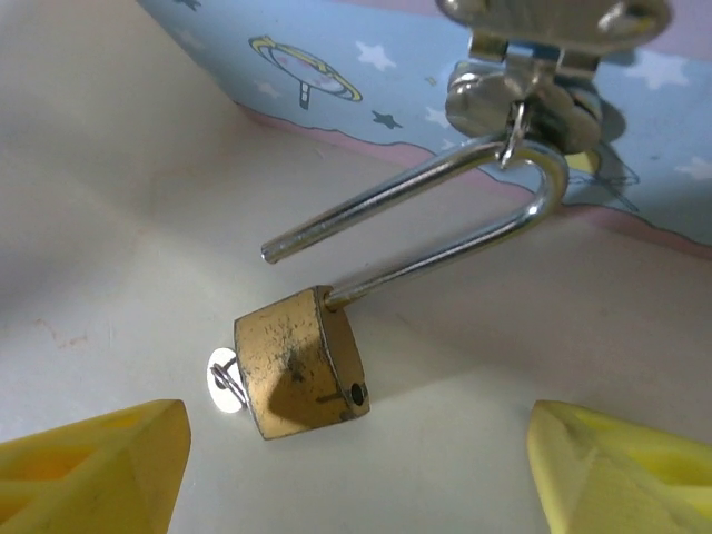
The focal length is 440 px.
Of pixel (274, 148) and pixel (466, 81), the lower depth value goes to pixel (466, 81).
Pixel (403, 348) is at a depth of 10.6 centimeters.
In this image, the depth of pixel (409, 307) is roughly 10.8 centimeters.
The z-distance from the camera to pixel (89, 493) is 6.1 centimeters.
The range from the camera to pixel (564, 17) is 4.6 centimeters.
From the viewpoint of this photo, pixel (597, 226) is 10.0 centimeters away.
